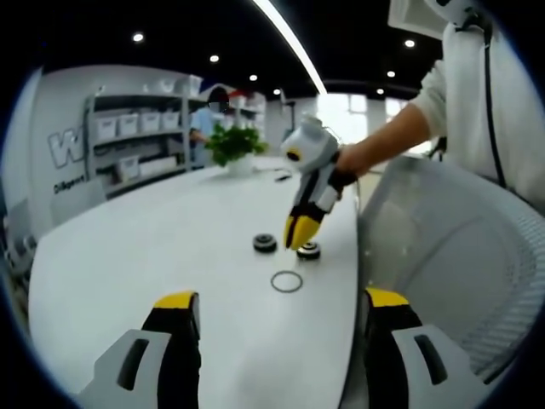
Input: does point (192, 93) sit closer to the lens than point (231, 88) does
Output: Yes
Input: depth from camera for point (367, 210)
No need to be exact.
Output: 413 millimetres
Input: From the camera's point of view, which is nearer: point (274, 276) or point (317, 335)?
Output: Point (317, 335)
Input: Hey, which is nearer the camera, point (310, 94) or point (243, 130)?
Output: Point (243, 130)
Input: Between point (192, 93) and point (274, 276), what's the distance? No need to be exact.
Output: 3106 millimetres
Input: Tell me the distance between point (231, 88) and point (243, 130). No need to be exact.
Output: 3921 millimetres
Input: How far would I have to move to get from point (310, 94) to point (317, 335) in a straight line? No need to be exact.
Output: 6127 millimetres
